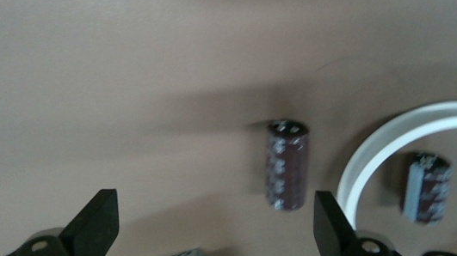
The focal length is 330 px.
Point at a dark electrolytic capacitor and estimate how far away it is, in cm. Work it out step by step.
Pixel: (288, 135)
Endpoints: (287, 119), (287, 210)
Size in pixels = 210 - 119 = 91 px
Real size ≈ 6.6 cm
Distance from the camera = focal length · real size / size in pixels = 330 · 6.6 / 91 = 23.9 cm
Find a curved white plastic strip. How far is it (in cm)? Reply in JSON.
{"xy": [420, 122], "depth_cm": 23.4}
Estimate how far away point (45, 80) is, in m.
0.244
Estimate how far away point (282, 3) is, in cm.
22.7
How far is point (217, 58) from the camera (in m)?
0.239
